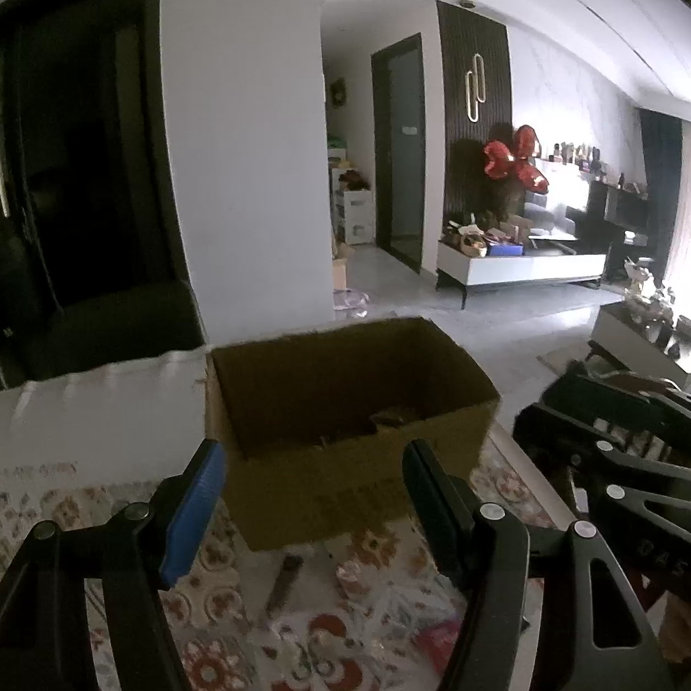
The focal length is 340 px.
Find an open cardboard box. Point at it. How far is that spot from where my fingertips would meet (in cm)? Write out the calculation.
Where the fingertips would meet: pixel (313, 446), depth ≈ 13.1 cm
Open cardboard box: pixel (362, 480), depth ≈ 25.3 cm
Forward = object depth - fingertip depth = 25.3 - 13.1 = 12.2 cm
Right of the fingertips ≈ 3.8 cm
Down from the fingertips ≈ 6.1 cm
Total distance = √(forward² + right² + down²) = √(12.2² + 3.8² + 6.1²) = 14.2 cm
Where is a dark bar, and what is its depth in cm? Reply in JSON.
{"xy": [285, 583], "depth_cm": 26.1}
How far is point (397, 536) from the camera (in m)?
0.308
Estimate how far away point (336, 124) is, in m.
3.484
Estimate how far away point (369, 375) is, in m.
0.383
